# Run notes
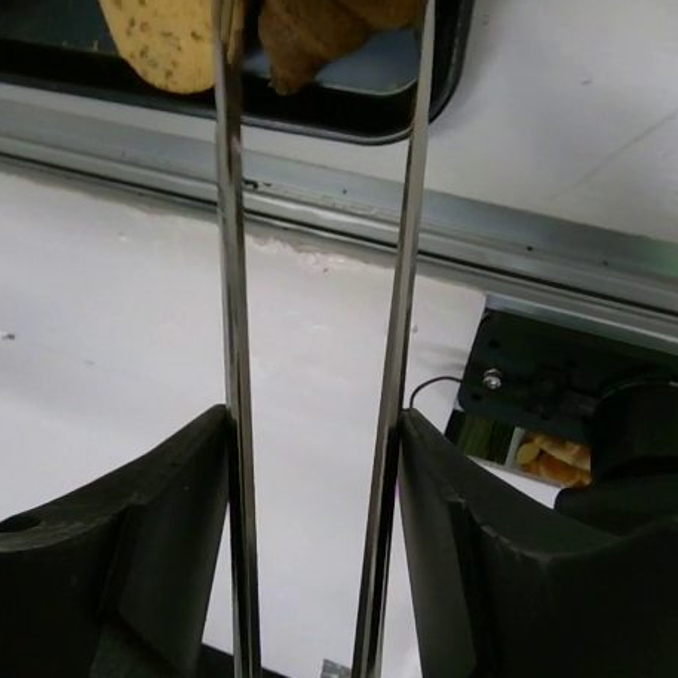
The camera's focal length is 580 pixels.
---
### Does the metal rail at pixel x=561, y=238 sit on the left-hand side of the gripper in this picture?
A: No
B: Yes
A: No

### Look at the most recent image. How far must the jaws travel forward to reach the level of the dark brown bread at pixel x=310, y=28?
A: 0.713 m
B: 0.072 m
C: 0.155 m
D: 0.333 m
C: 0.155 m

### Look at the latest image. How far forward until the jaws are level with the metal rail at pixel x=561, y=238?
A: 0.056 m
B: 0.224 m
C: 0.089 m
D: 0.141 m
D: 0.141 m

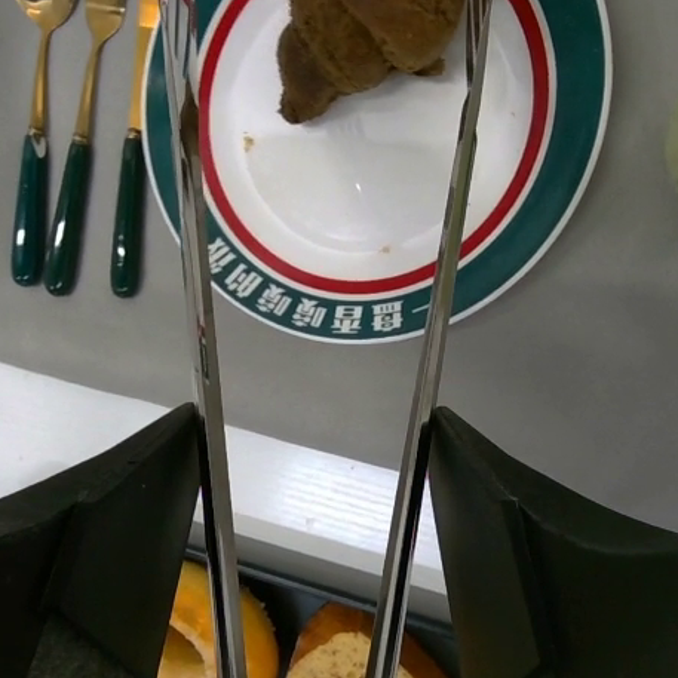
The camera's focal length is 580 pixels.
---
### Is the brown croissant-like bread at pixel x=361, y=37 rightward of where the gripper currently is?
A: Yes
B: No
A: Yes

